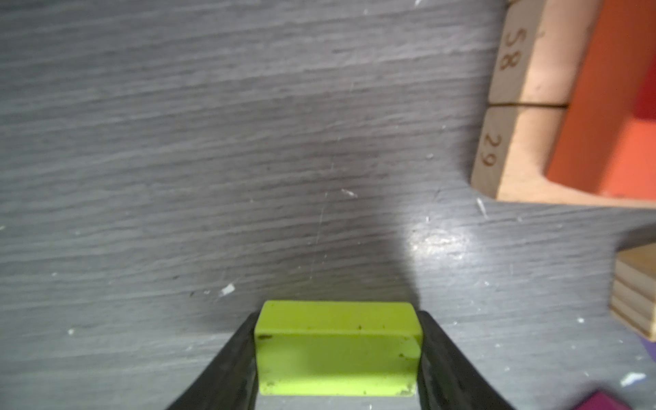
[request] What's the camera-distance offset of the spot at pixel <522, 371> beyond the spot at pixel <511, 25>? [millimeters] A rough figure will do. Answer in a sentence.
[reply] How much farther the spot at pixel <522, 371> is than the spot at pixel <511, 25> from the camera: 44 millimeters.
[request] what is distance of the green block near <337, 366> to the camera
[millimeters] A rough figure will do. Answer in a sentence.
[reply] Seen from the camera, the green block near <337, 366> lies at a depth of 84 millimeters.
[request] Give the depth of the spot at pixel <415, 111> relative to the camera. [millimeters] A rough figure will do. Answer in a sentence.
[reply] The image puts the spot at pixel <415, 111> at a depth of 73 millimeters.
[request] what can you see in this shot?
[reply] A lime green block between dark gripper fingers, orange and red pieces, numbered wooden blocks, and bits of purple and magenta on a grey wood-grain surface.
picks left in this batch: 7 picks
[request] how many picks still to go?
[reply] 7 picks
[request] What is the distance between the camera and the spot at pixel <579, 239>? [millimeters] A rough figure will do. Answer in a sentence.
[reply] The camera depth at the spot at pixel <579, 239> is 88 millimeters.
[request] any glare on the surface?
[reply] Yes, there's a bright patch of reflected light on the surface, right of centre.
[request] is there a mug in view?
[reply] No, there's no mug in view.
